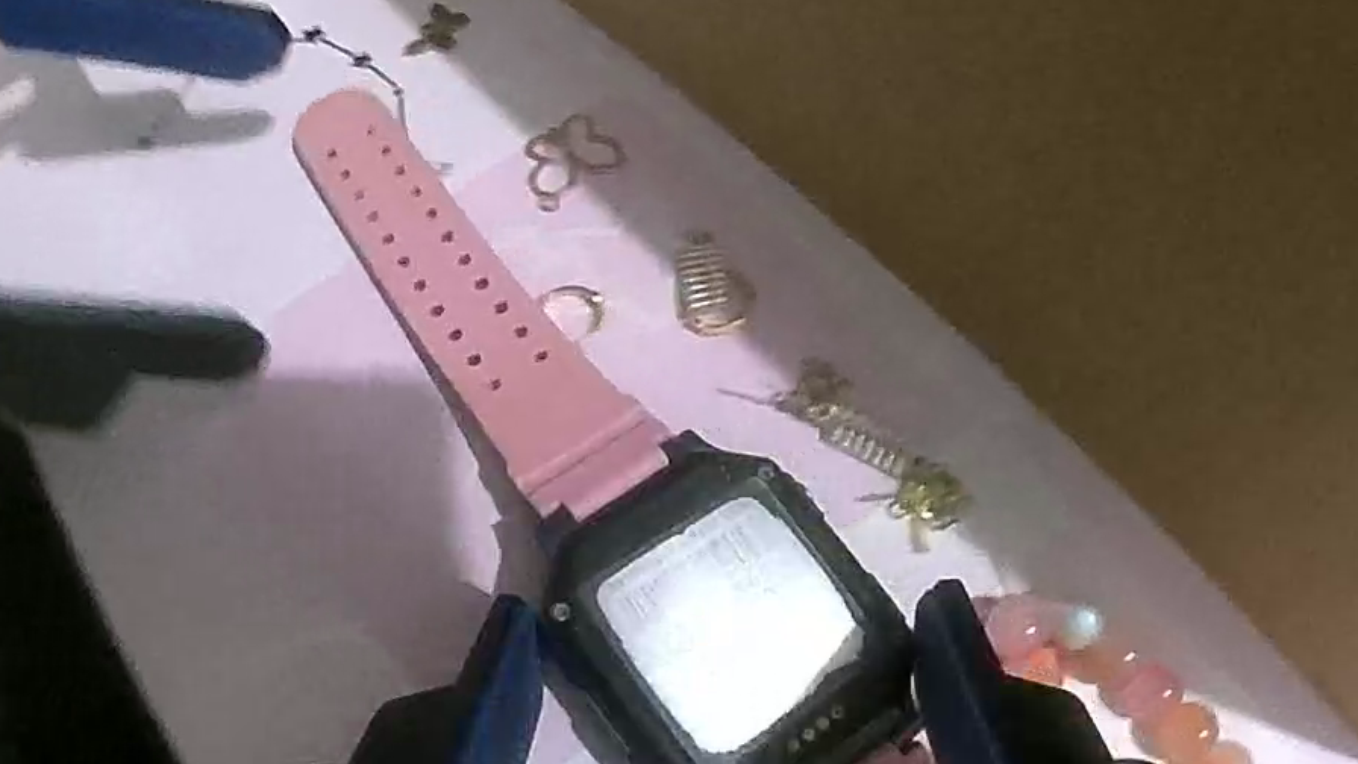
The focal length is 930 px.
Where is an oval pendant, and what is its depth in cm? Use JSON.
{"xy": [714, 288], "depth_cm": 17.2}
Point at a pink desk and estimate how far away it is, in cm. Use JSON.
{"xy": [203, 235], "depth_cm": 17.6}
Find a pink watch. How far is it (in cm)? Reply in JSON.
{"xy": [726, 645], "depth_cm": 12.4}
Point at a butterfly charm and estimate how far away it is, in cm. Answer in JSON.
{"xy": [438, 26], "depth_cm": 19.9}
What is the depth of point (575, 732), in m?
0.140
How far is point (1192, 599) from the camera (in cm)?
14.9
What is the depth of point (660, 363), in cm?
16.6
